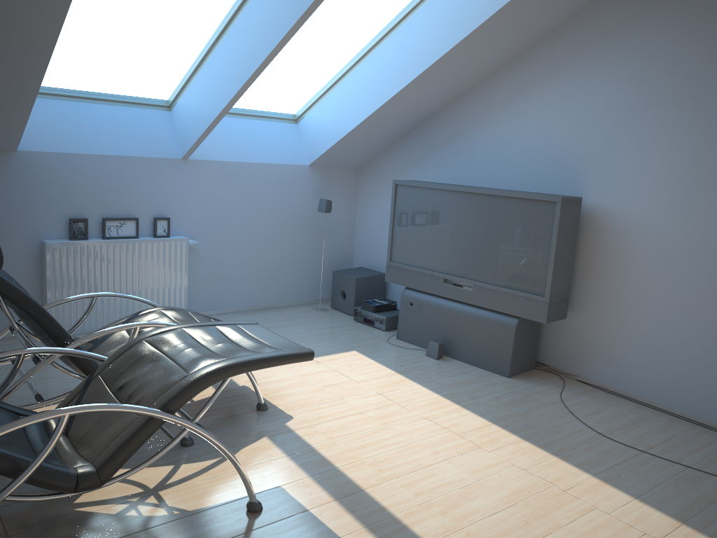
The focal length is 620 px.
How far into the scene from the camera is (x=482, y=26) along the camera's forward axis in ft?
15.3

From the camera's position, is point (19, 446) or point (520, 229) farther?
point (520, 229)

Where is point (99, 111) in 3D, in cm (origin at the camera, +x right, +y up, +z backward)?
(-222, 136, -533)

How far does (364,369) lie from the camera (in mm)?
4863

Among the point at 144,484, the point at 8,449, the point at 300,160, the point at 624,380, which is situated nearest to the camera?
the point at 8,449

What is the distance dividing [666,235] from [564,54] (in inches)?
64.0

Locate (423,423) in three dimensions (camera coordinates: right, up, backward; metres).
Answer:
(0.42, -0.98, -3.94)

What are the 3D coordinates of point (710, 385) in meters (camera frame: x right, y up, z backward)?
(2.36, -0.78, -4.16)

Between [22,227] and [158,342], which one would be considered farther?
[22,227]

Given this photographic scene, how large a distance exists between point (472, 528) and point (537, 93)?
11.7 feet

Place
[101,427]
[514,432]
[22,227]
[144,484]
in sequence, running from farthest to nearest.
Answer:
[22,227]
[514,432]
[144,484]
[101,427]

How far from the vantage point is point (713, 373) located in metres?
4.14

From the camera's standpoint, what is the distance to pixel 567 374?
501 cm

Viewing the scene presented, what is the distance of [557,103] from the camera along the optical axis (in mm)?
4932

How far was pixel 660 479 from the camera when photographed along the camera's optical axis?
343cm

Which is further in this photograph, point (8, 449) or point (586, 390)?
point (586, 390)

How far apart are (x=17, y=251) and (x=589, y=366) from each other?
4.61m

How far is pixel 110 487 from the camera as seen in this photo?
2979 mm

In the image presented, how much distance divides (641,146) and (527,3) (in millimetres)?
1318

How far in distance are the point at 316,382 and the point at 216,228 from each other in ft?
7.14

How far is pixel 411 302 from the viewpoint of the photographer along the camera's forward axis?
559cm

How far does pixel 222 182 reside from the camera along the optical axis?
5924mm

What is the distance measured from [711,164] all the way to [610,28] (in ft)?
4.17
